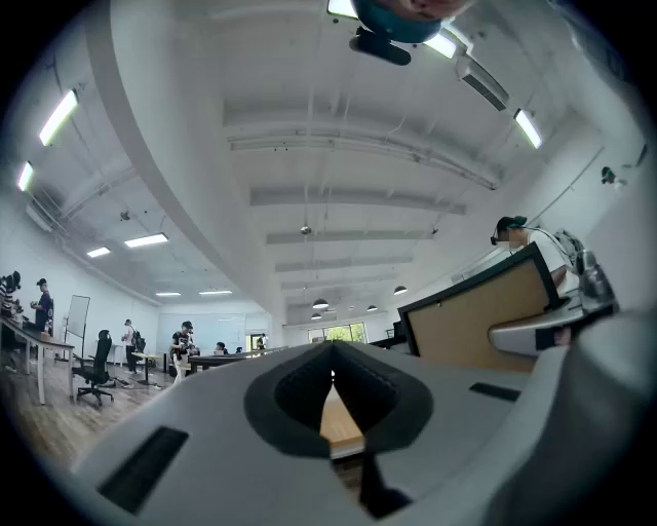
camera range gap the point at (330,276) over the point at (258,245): 8.5 feet
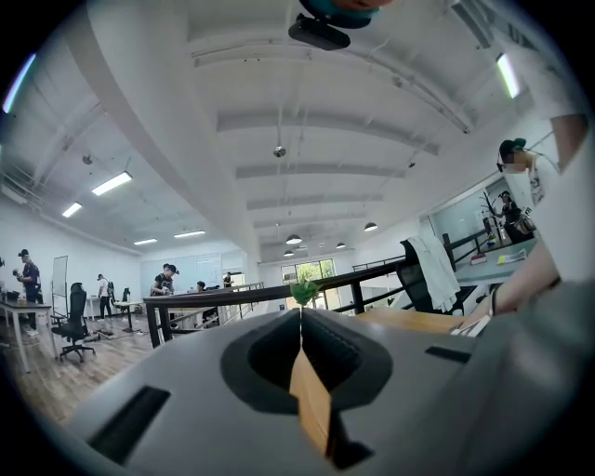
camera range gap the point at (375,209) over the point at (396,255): 2.5 feet
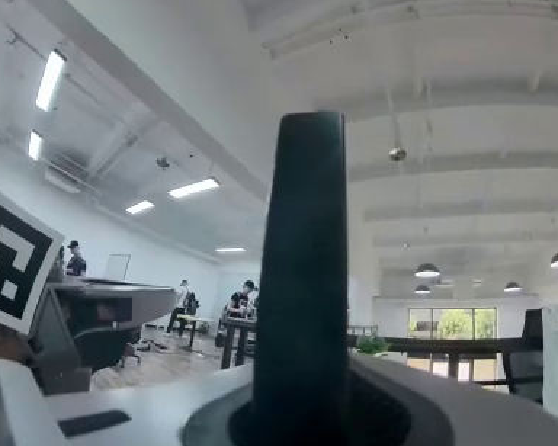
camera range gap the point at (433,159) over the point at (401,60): 4.0 feet
